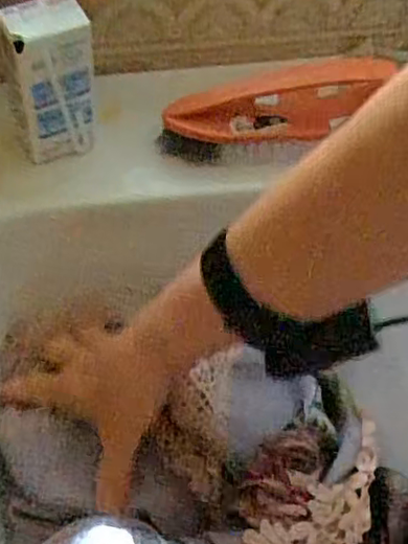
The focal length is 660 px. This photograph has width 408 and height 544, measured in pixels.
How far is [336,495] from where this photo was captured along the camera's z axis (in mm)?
411

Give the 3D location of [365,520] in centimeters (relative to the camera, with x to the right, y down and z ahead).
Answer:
(9.9, 15.4, 40.8)

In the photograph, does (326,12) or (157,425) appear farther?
(326,12)

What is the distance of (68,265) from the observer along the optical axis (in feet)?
1.670

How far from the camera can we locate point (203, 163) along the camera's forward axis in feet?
1.677

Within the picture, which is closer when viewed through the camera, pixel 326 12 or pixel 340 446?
pixel 340 446

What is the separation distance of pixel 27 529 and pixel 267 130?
329mm

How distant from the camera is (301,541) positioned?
0.373 metres

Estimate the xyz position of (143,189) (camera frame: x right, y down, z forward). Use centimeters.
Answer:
(-4.6, -6.2, 49.7)

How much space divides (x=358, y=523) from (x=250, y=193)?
0.244 meters

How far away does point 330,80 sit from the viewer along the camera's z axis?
48.0cm

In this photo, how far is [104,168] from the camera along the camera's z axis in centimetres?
49.1

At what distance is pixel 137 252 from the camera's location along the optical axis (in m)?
0.518

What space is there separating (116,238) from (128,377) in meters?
0.122

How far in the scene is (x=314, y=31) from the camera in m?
0.538

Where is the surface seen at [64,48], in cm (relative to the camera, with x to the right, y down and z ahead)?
(-9.0, -14.3, 42.2)

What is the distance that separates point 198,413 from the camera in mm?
437

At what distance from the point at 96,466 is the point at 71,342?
100mm

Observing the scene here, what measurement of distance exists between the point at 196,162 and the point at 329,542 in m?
0.286

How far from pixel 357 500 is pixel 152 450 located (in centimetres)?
13.2
